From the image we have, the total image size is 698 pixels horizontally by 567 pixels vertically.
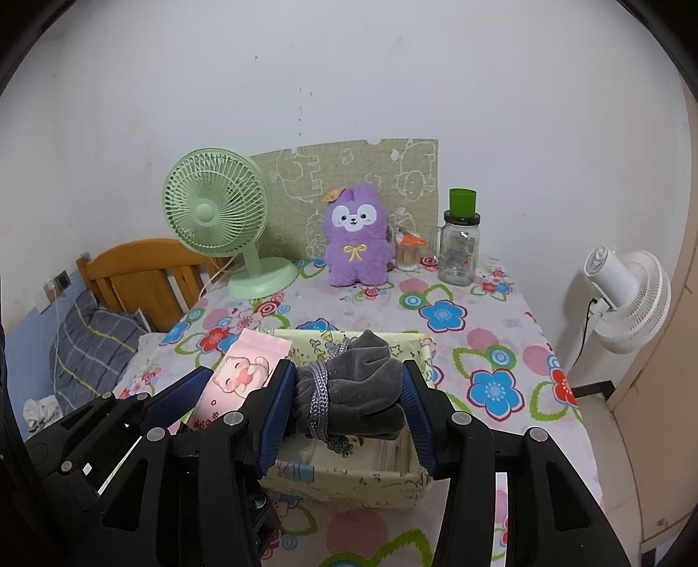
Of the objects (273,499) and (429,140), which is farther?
(429,140)

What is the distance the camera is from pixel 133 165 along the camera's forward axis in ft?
1.88

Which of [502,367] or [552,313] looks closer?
[502,367]

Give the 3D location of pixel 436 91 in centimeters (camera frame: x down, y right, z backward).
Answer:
(-44.1, 19.2, -42.3)

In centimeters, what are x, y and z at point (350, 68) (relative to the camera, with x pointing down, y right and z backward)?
(-49.3, 0.9, -41.8)

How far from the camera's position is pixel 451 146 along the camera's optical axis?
488mm

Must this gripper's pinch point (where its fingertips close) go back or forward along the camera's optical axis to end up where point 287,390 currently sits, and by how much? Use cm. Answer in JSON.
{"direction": "back", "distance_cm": 2.7}

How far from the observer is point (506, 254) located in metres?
0.60

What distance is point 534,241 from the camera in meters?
0.56

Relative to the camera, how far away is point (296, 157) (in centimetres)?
55.1

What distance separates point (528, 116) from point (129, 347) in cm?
136.5

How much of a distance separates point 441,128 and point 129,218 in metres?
0.99

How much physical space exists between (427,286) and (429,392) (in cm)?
45.2

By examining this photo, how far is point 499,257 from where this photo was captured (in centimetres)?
60.8

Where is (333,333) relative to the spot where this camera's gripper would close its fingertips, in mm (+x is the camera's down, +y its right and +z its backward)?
(0, -16, -152)

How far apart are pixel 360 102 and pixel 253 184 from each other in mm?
299

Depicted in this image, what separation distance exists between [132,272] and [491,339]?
3.679ft

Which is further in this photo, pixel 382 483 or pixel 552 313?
pixel 552 313

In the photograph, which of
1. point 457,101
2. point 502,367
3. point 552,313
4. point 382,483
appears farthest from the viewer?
point 552,313

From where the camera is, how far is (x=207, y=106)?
48.1 centimetres

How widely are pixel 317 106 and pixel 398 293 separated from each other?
1.462ft

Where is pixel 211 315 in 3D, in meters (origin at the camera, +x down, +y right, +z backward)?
(0.035, -0.284, -0.515)

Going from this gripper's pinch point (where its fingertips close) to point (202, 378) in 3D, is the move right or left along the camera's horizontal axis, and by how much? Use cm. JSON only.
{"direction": "left", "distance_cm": 8.6}

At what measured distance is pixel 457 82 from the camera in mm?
400

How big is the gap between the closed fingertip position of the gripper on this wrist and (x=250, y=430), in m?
0.07

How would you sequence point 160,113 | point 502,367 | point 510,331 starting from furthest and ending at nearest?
point 160,113 > point 510,331 > point 502,367

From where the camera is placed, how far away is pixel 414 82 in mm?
419
